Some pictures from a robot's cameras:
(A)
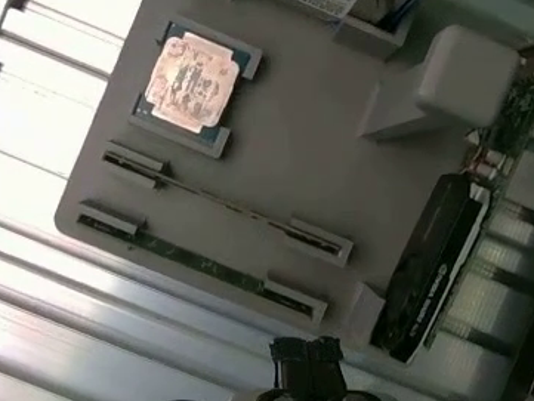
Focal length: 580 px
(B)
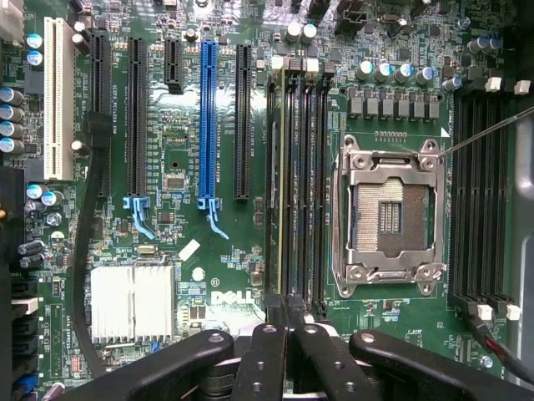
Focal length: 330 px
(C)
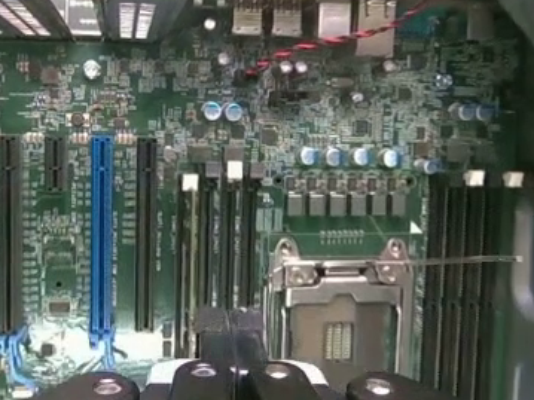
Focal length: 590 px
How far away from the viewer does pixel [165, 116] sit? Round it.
Depth: 27 cm.
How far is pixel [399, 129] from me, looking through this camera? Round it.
Around 30 cm.
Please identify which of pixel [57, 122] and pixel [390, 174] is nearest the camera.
That's pixel [57, 122].
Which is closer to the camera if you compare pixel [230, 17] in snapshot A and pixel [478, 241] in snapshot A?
Pixel [478, 241] in snapshot A, by the look of it.
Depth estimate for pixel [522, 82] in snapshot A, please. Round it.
Maybe 27 cm.
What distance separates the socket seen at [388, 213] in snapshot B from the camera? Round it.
21 cm or so.
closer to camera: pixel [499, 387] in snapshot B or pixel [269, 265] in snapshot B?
Pixel [499, 387] in snapshot B is the nearer one.
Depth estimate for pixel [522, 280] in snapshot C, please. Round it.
It's about 32 cm away.
